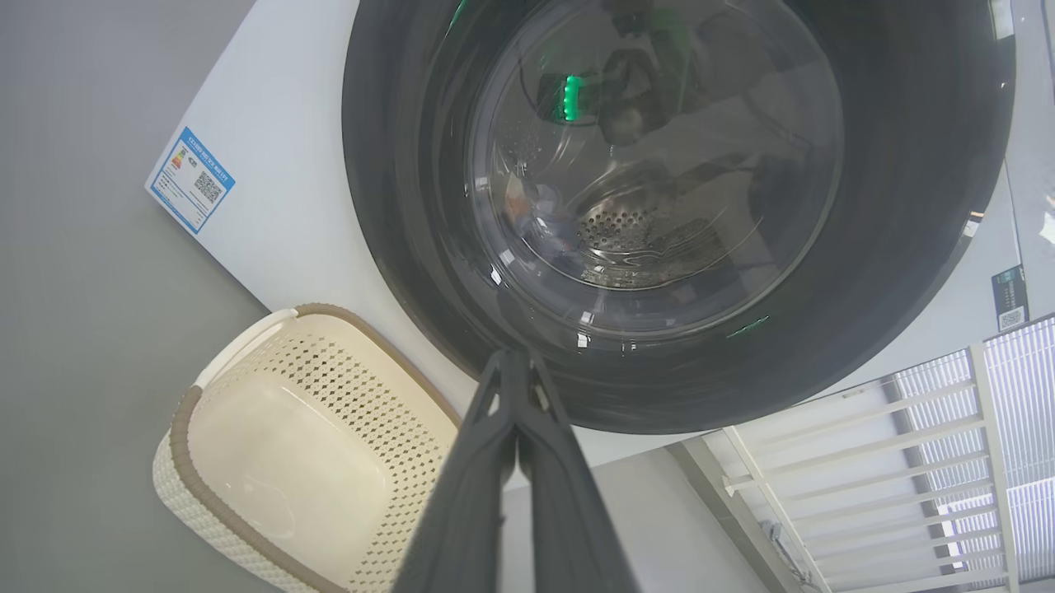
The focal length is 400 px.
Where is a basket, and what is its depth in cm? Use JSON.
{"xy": [306, 443], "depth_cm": 46.4}
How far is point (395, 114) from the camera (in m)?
0.306
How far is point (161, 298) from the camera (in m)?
0.408
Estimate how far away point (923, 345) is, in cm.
35.0
